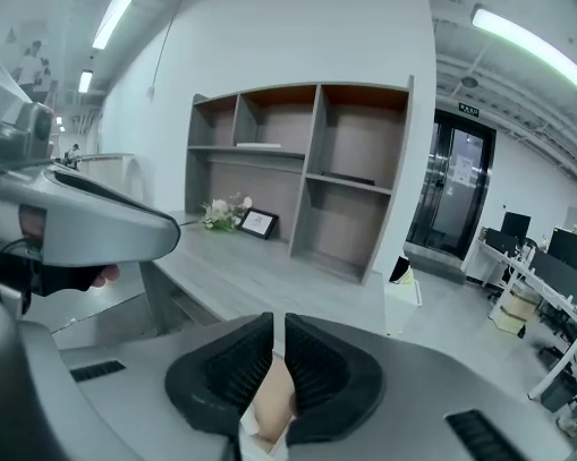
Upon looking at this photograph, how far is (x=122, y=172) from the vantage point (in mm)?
1423

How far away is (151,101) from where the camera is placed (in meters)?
1.019

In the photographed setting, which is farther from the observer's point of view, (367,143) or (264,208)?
(264,208)

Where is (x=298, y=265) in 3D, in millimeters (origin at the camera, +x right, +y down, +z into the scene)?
(33, 113, 541)

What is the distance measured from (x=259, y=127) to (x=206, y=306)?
700 mm

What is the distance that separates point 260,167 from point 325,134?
299 mm

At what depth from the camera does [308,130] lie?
583 mm

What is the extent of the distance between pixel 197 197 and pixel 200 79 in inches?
28.81

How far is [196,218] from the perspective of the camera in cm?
78.2

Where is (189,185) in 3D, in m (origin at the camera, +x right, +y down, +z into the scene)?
(-0.502, -0.234, 0.781)

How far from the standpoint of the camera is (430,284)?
6.996 feet

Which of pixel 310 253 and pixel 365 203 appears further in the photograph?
pixel 310 253

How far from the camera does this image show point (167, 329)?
82.2cm

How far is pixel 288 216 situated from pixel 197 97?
725 mm

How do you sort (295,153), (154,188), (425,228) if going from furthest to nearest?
1. (425,228)
2. (154,188)
3. (295,153)

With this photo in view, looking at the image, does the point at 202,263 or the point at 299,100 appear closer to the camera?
the point at 202,263

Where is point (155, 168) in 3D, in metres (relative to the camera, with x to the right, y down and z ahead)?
(-1.074, -0.513, 1.126)

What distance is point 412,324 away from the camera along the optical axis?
139.0 centimetres

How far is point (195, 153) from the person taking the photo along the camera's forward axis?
74.4cm

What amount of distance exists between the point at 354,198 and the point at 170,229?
1.882 ft

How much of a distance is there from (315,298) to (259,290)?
0.456ft

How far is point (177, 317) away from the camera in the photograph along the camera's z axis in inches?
34.89

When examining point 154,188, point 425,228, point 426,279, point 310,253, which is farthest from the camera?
point 425,228
